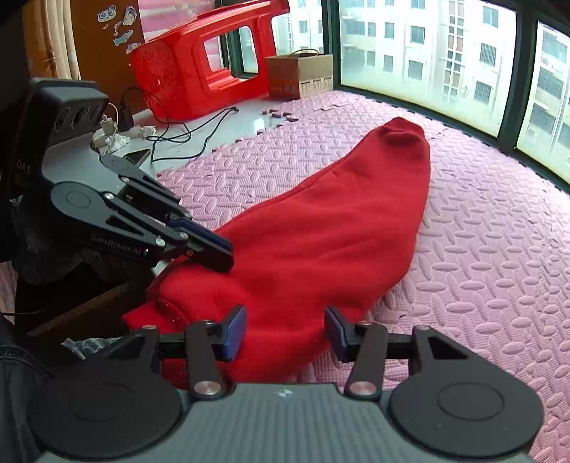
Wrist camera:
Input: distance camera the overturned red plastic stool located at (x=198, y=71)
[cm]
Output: It's about 58.4 cm away.
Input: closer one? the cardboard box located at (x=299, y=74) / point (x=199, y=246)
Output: Looks like point (x=199, y=246).
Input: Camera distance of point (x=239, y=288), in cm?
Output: 20.0 cm.
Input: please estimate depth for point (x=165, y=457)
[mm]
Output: Approximately 33 mm.
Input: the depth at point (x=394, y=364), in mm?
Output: 182 mm, roughly.
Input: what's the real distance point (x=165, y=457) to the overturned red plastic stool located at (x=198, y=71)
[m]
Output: Just about 0.786 m.
